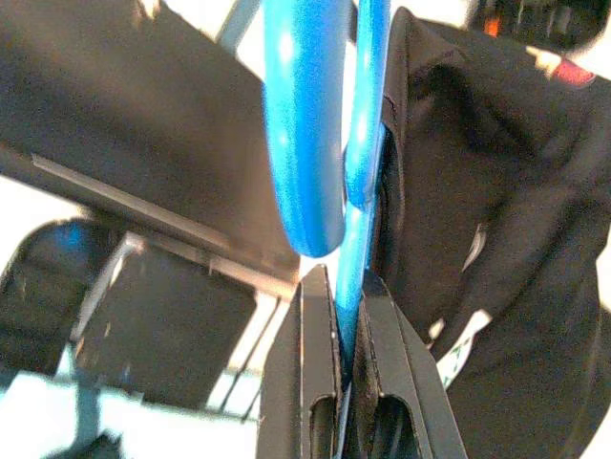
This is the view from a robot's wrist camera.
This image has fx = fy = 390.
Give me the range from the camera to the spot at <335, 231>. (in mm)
~77mm
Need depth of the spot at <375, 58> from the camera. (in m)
~0.077m
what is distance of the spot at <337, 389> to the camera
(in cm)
~6.5cm
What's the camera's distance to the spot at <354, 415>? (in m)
~0.075m
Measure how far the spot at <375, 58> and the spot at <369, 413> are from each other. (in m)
~0.067m
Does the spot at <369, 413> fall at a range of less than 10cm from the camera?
yes
